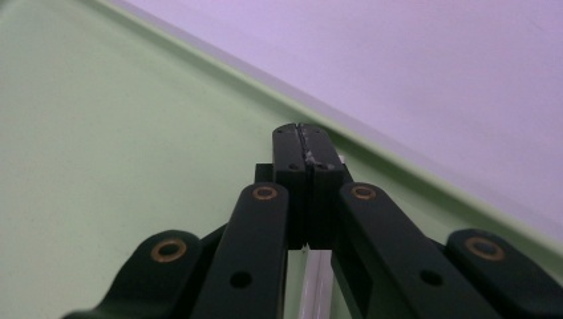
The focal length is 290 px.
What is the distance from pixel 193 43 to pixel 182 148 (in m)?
0.05

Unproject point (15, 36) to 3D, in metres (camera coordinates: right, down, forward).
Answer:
(-0.173, -0.080, 0.187)

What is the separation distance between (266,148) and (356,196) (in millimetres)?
51

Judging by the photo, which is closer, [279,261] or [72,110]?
[279,261]

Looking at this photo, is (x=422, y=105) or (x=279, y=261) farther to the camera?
(x=422, y=105)

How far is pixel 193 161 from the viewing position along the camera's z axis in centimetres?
12.4

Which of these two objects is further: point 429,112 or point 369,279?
point 429,112

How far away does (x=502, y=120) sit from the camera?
0.10m

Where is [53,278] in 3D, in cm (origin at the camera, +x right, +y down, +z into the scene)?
(-10.1, 5.3, 12.7)

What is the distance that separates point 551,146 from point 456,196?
3.8cm

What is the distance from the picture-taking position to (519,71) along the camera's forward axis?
102mm

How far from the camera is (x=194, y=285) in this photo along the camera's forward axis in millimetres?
54

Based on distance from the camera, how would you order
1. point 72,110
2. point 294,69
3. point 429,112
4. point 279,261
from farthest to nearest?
point 72,110
point 294,69
point 429,112
point 279,261

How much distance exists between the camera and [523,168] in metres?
0.09

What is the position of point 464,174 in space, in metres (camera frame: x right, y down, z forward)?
(0.062, 0.005, 0.097)

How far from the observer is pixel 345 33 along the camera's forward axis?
12.5 cm

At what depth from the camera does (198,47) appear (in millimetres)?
135

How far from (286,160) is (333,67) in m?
0.06

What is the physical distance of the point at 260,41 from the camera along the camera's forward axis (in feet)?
0.45

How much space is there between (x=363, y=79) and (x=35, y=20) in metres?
0.21

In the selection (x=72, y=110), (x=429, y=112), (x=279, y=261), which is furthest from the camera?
(x=72, y=110)

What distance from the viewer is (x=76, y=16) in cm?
17.5

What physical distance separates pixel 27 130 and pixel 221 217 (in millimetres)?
132
